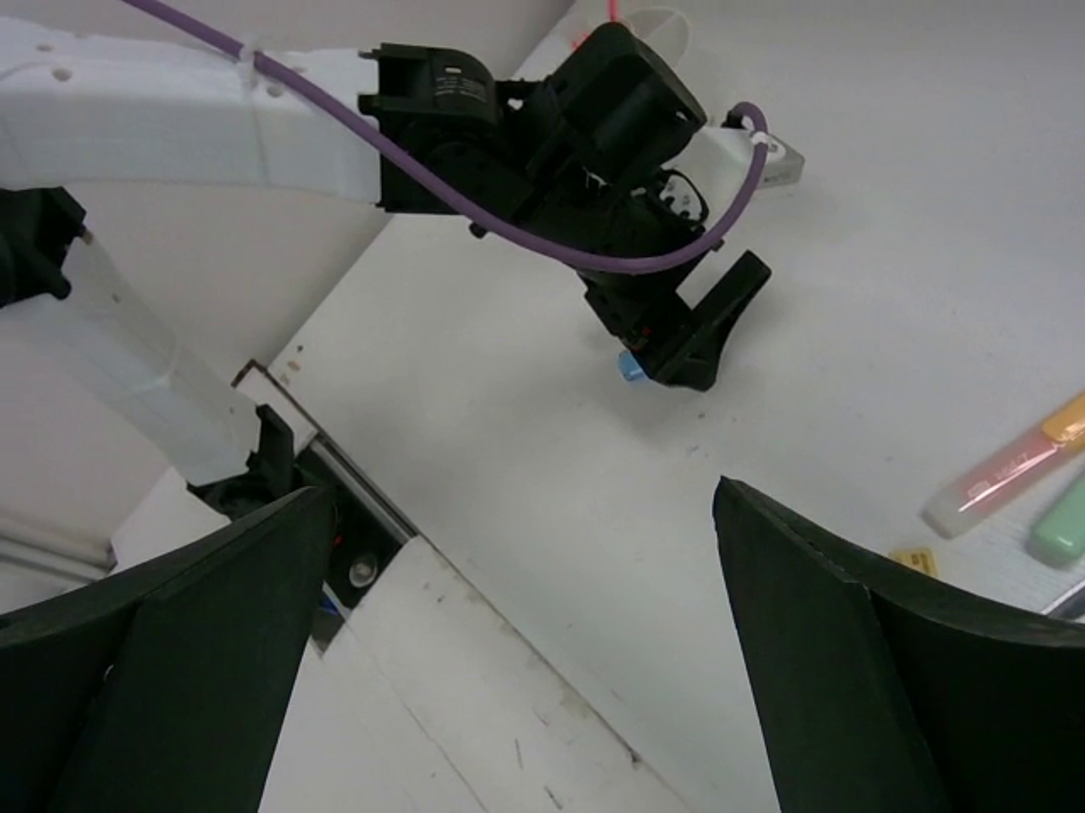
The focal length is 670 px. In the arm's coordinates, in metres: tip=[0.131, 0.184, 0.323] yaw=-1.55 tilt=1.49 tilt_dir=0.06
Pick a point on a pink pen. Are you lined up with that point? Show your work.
Pink pen: at (1048, 444)
Going straight down, the gripper lands at: (801, 720)
Offset right in the image ≈ 0.164 m
Offset up in the image ≈ 0.122 m
Image right, in the arm's axes = (cos(yaw), sin(yaw)) = (cos(-1.55), sin(-1.55)) = (0.021, -1.000)
Image up, in the arm's axes = (-sin(yaw), cos(yaw)) = (1.000, 0.021)
Move = offset right · image right + offset up · image up = 0.164 · (0.021, -1.000) + 0.122 · (1.000, 0.021) = (0.125, -0.161) m
New position = tip + move = (0.131, 0.184) + (0.125, -0.161) = (0.256, 0.023) m
Length of the move = √(0.125² + (-0.161)²) = 0.204 m
Lined up (within 0.02 m)? 0.204 ≥ 0.02, so no
